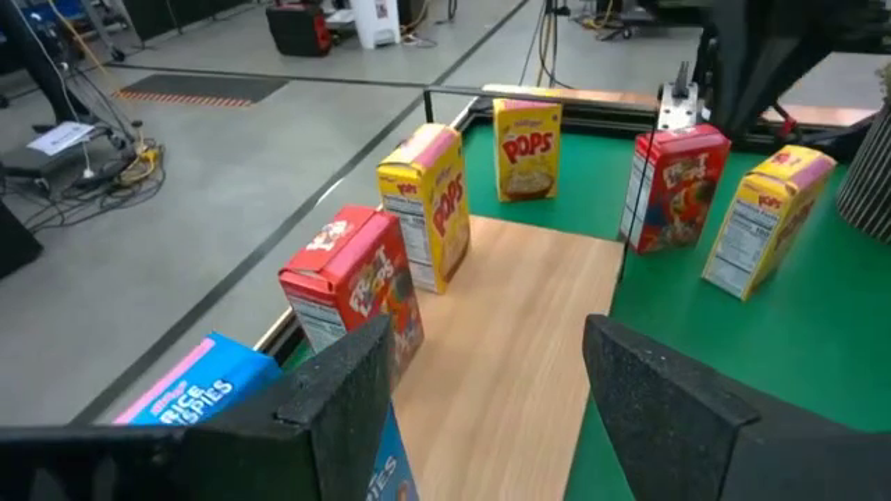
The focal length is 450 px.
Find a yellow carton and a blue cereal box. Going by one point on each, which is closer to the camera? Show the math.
Yellow carton: at (781, 187), depth ≈ 34.8 cm
Blue cereal box: at (224, 370), depth ≈ 20.3 cm
Compare the depths: 20.3 < 34.8
Answer: blue cereal box
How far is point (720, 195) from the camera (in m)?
0.55
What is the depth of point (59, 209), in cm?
243.0
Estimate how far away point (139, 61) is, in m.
4.32
